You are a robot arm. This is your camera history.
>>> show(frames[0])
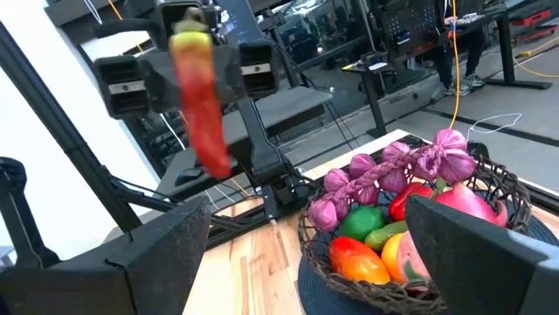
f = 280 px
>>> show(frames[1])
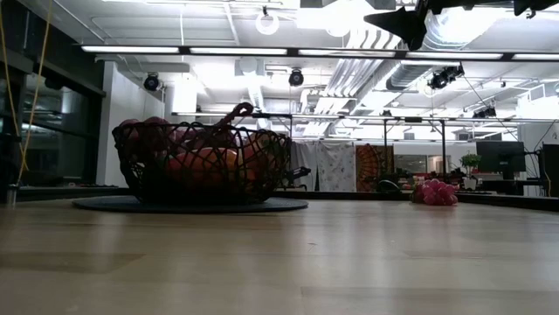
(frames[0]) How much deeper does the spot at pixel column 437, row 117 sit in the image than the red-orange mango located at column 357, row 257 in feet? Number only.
8.1
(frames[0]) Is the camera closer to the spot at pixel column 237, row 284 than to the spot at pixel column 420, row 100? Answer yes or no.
Yes.
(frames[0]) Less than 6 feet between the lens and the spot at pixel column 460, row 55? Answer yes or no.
No.
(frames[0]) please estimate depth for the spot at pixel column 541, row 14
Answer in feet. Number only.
12.0
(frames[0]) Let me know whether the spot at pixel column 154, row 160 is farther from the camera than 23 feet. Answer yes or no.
No.
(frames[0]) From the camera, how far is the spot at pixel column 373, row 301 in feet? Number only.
1.1
